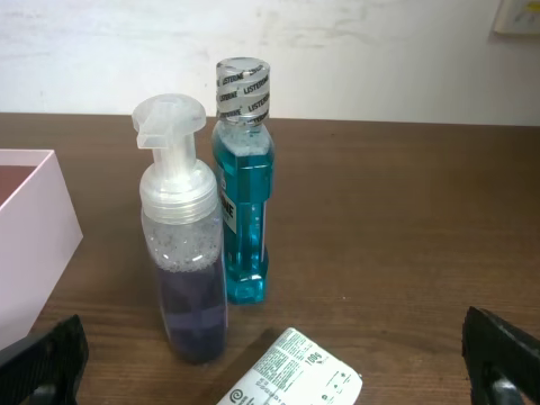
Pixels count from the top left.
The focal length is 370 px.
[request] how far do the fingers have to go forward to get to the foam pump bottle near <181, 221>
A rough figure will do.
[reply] 92 millimeters.
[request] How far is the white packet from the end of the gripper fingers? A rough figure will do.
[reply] 131 millimeters.
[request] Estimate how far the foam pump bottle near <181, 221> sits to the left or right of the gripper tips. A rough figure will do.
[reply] Left by 40 millimeters.
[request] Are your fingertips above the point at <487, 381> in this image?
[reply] Yes.
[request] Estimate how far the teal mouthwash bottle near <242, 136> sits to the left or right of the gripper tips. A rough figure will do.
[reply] Left by 11 millimeters.
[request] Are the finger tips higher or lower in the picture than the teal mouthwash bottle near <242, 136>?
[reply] Lower.
